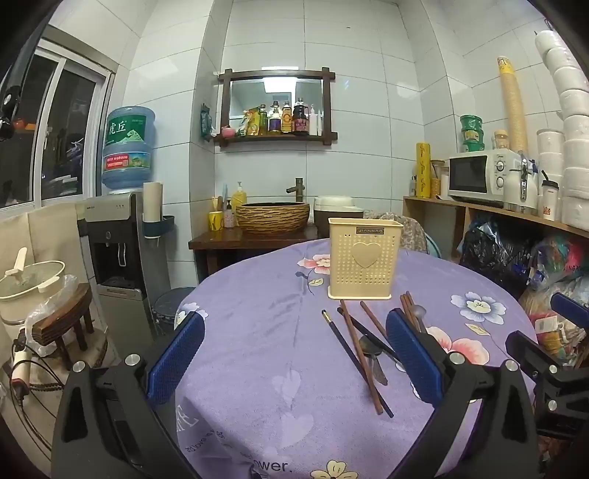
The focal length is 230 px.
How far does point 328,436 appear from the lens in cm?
15.7

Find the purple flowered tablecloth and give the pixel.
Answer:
(258, 350)

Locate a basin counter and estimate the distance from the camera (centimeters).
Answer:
(257, 240), 98.7 centimeters

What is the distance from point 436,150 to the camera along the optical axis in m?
1.210

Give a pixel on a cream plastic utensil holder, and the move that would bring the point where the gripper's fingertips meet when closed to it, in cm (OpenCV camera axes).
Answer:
[364,258], offset (13.0, -1.5, 27.8)

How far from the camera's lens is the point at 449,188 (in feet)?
3.401

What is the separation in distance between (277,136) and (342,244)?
41.72 inches

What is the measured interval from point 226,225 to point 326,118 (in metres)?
0.914

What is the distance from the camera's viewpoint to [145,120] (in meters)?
0.728

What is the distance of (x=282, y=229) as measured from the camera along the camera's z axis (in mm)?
1035

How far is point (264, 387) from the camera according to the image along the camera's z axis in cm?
22.4

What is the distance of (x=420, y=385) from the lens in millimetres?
63

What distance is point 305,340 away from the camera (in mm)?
313

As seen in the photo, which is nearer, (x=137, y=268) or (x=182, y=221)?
(x=137, y=268)

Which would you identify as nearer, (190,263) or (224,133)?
(190,263)

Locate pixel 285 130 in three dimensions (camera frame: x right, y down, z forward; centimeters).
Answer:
(-5.9, -69.7, 122.1)

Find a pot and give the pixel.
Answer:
(32, 284)

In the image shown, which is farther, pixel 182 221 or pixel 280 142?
pixel 280 142

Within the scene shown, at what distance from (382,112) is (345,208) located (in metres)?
0.924

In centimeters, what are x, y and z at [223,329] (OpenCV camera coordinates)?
(-11.4, 13.1, 33.3)

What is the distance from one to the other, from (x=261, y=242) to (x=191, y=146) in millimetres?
596
